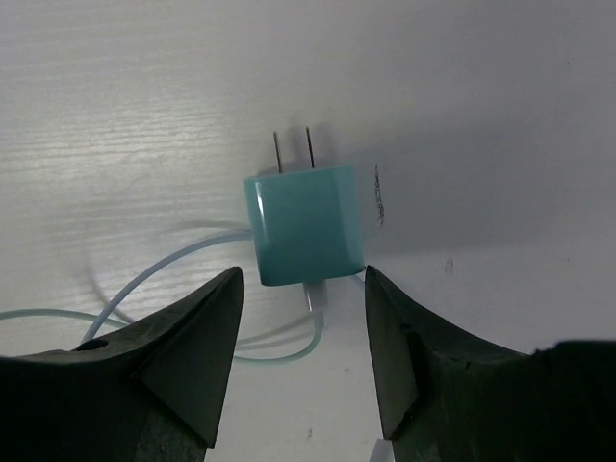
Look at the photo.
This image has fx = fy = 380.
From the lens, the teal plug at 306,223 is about 138 millimetres away.
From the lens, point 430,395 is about 62 millimetres away.
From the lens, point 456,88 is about 149 millimetres away.
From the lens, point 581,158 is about 161 millimetres away.
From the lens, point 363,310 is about 181 millimetres away.
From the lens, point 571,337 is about 191 millimetres away.
